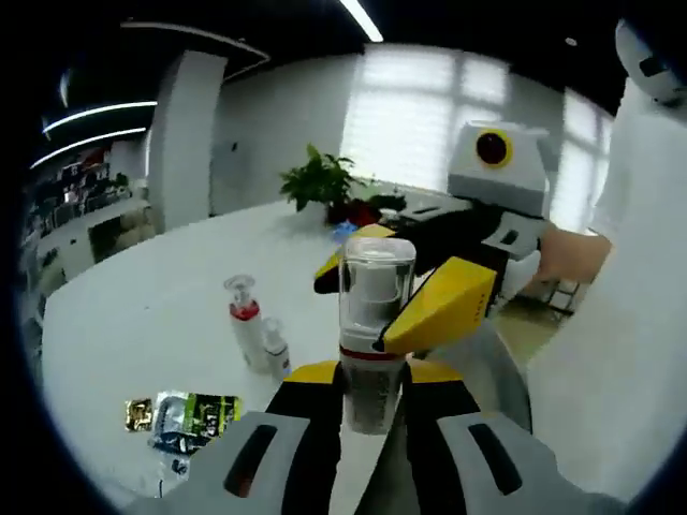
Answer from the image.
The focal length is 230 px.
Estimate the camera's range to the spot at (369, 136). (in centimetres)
211.5 cm.
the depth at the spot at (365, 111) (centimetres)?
201.3 cm.
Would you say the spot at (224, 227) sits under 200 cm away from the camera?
Yes.
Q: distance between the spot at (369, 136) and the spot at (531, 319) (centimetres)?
252.8 cm.
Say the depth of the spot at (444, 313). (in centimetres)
7.3 cm.
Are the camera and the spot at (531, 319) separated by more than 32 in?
Yes.
